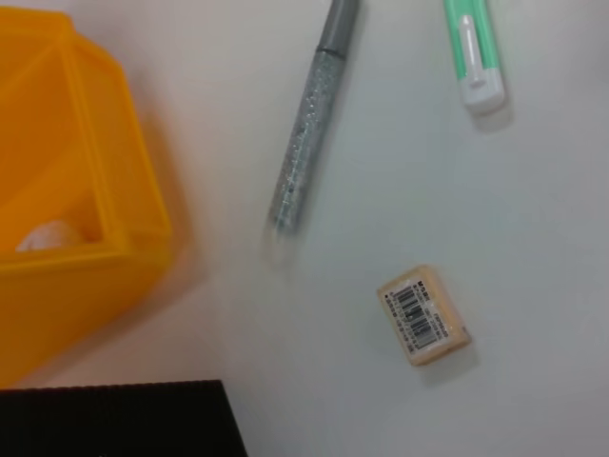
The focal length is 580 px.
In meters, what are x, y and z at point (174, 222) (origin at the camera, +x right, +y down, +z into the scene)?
(-0.065, -0.004, 0.303)

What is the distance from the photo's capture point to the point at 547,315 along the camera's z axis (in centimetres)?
20.2

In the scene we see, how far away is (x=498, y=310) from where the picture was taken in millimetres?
211

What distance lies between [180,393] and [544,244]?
0.502 feet

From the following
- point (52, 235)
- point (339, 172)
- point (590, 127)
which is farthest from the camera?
point (52, 235)

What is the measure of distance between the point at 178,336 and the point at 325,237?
0.09m

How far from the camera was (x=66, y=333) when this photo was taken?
0.30 meters

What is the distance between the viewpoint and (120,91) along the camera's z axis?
0.970ft

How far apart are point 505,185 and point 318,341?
0.10m

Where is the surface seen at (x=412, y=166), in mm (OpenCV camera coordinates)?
(47, -27, 240)

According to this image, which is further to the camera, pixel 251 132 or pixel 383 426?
pixel 251 132

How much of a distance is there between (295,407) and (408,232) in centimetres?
8.8

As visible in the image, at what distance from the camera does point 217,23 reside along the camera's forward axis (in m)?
0.32

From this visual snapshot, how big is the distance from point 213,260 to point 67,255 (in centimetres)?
8.0

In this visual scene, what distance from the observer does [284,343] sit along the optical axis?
0.26 m

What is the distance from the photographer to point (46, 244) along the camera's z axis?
0.30 meters

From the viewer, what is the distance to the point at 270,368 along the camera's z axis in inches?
10.05

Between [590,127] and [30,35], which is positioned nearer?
[590,127]

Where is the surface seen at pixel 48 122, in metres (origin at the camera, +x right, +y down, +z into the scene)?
(-0.135, -0.058, 0.315)

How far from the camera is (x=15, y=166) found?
33.8 centimetres

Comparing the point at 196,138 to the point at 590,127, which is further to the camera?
the point at 196,138

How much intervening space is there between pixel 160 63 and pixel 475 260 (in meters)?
0.21

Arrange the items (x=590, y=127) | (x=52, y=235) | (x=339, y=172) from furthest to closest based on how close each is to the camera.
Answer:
(x=52, y=235) > (x=339, y=172) > (x=590, y=127)
